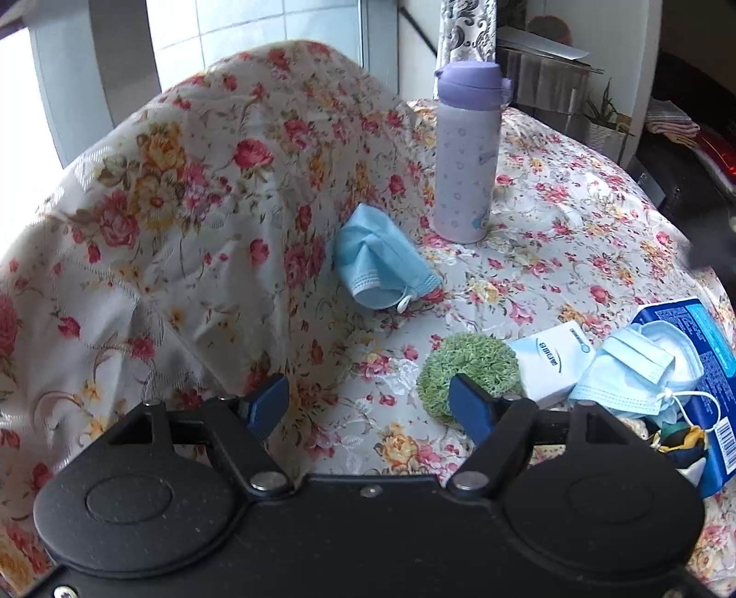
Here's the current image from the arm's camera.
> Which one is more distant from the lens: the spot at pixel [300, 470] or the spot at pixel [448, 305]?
the spot at pixel [448, 305]
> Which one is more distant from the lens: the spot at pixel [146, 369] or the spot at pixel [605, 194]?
the spot at pixel [605, 194]
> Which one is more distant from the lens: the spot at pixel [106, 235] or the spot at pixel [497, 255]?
the spot at pixel [497, 255]
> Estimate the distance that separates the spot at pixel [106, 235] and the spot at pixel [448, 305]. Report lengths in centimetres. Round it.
approximately 26 cm
